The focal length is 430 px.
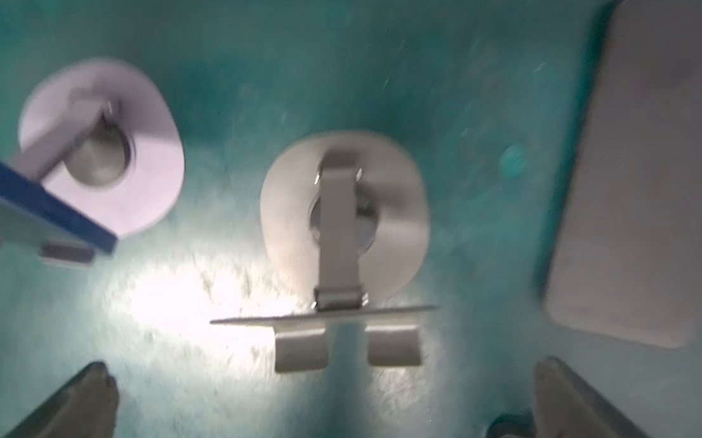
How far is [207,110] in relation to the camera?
0.20 m

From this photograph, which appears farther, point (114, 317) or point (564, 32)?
point (114, 317)

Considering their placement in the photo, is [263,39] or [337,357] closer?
[263,39]

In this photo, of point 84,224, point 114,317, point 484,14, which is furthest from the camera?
point 114,317

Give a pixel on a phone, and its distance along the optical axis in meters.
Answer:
(671,169), 0.202 meters

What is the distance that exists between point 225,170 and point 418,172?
95 millimetres

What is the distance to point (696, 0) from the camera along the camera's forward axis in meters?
0.18

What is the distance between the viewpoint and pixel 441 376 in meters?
0.24

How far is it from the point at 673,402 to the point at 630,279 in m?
0.07

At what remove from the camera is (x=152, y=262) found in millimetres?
225

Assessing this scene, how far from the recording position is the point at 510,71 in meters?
0.19

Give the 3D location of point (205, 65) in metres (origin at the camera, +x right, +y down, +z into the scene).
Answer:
(-0.070, -0.070, 0.195)

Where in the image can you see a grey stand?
[344,215]

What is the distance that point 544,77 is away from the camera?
0.19 m

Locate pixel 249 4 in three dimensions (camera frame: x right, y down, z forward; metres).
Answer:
(-0.048, -0.095, 0.187)

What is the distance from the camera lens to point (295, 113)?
0.659ft

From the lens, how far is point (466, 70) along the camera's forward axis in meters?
0.19

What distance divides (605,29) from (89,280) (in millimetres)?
278
